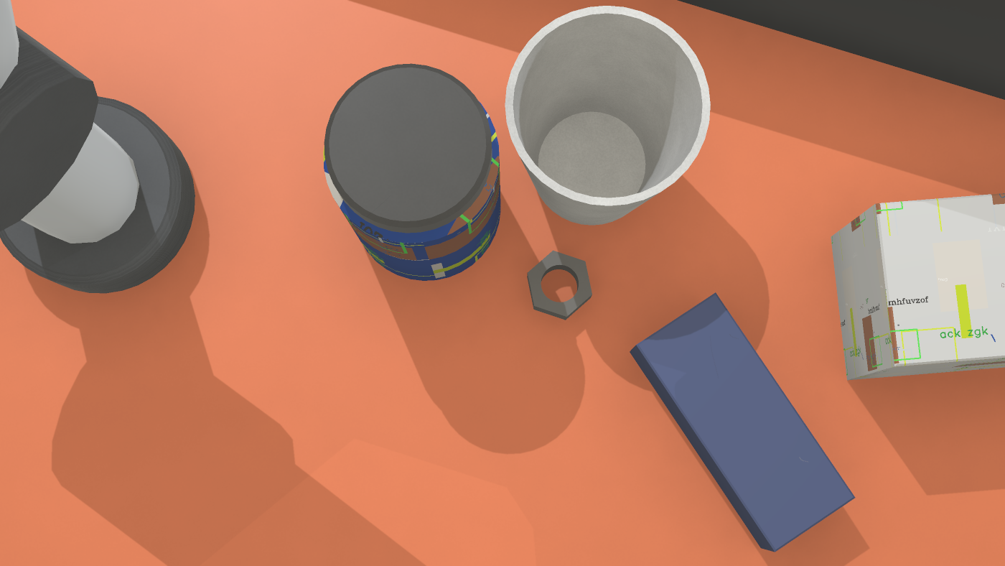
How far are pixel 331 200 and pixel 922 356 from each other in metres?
0.26

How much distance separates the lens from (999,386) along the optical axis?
629mm

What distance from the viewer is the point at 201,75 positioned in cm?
64.9

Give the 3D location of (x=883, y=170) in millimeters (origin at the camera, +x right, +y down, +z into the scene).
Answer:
(170, -50, 642)

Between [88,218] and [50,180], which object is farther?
[88,218]

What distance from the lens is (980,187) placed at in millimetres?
641

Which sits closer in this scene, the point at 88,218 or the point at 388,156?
the point at 388,156

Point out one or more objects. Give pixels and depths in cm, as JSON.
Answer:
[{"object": "cup", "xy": [606, 111], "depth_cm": 64.0}, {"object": "nut", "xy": [563, 264], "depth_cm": 62.4}]

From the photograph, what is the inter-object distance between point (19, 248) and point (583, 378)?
0.810 feet

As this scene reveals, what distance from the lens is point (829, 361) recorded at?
0.63 meters

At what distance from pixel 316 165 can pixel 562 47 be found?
0.14 metres

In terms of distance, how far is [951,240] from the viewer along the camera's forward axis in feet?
1.83

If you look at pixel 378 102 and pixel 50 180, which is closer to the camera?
pixel 50 180

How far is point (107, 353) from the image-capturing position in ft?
2.08

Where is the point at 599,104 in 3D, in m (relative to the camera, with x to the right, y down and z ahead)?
(0.043, -0.079, 0.633)

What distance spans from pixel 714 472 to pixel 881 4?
206 millimetres

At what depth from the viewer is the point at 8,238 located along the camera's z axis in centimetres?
60.4

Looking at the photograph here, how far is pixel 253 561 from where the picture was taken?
0.62 m
